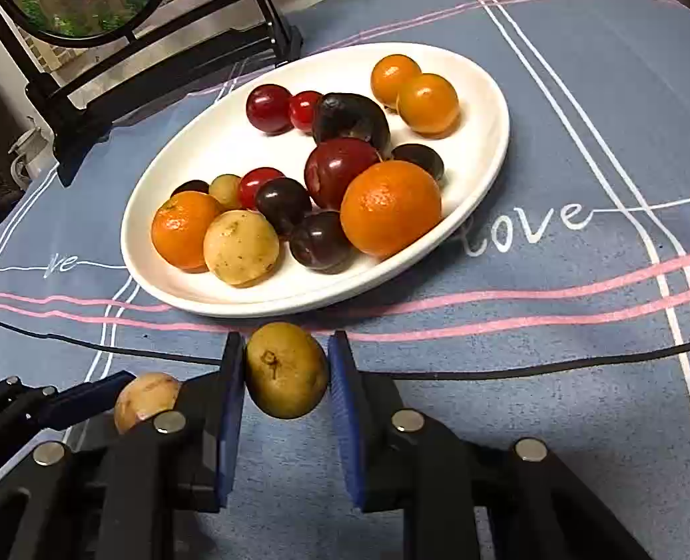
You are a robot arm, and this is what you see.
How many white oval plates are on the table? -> There is one white oval plate.
For this image, is the point at (421, 185) less than 8 centimeters away from the camera? -> No.
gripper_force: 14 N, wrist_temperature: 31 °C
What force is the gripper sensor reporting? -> The gripper sensor is reporting 14 N.
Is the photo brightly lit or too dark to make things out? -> Brightly lit
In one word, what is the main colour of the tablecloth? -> Blue
